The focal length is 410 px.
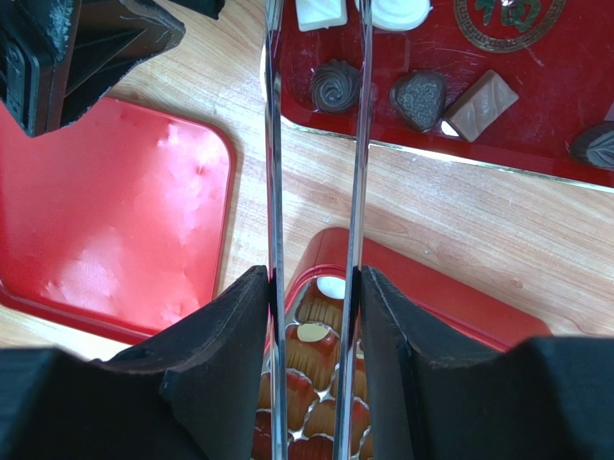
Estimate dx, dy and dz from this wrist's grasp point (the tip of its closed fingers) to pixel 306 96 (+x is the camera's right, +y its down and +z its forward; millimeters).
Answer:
(-2, -95, 93)

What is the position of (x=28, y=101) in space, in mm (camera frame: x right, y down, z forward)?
(-95, -44, 140)

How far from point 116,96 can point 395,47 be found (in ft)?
0.576

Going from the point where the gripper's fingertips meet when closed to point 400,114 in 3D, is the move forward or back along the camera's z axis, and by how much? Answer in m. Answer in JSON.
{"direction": "forward", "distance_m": 0.082}

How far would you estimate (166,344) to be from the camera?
81 millimetres

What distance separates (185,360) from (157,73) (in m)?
0.230

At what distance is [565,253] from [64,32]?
0.281 meters

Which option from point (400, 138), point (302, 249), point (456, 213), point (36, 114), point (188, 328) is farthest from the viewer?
point (302, 249)

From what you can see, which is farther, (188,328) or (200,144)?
(200,144)

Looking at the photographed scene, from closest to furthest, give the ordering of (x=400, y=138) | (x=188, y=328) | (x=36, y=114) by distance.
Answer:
1. (x=188, y=328)
2. (x=36, y=114)
3. (x=400, y=138)

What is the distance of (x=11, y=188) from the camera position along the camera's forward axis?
302 mm

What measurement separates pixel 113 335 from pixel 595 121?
0.366 m

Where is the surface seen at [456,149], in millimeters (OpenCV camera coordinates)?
(84, -45, 230)

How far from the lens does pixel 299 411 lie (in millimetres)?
288

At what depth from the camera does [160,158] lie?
0.274 m

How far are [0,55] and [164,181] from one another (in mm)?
150

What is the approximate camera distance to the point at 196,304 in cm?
31.6

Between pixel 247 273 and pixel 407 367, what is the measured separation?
0.252ft

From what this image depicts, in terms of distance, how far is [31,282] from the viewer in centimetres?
33.4

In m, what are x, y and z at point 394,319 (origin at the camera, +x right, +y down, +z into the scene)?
(0.020, 0.020, 0.093)

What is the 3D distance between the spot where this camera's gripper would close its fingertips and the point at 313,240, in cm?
12.6

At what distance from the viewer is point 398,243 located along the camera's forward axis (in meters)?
0.273

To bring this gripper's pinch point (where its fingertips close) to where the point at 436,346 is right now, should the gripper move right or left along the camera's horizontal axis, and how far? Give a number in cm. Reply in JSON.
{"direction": "right", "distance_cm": 2.2}

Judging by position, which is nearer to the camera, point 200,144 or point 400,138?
point 400,138

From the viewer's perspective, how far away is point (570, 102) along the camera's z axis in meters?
0.222

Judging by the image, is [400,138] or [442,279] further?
[442,279]

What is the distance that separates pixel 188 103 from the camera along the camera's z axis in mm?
258
